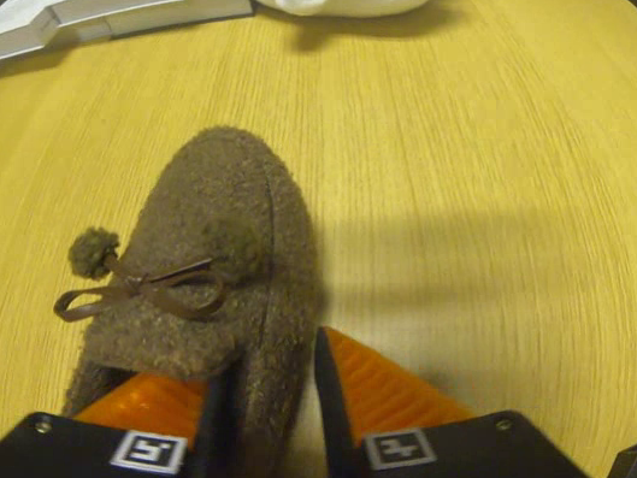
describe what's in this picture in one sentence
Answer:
A gripper with orange ribbed fingers is at a brown fuzzy shoe with a bow and pom-poms, on a light wood-grain surface, with some white objects at the top edge.
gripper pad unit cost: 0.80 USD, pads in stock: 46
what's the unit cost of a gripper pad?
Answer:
0.80 USD
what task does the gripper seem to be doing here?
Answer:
It seems to be picking up or placing a shoe.
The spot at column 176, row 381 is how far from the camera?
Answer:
4.4 inches
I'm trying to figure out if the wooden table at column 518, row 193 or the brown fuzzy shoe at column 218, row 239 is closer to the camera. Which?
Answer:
The brown fuzzy shoe
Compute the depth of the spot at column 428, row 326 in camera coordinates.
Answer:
7.2 inches
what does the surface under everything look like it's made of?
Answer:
Light wood or wood-look laminate
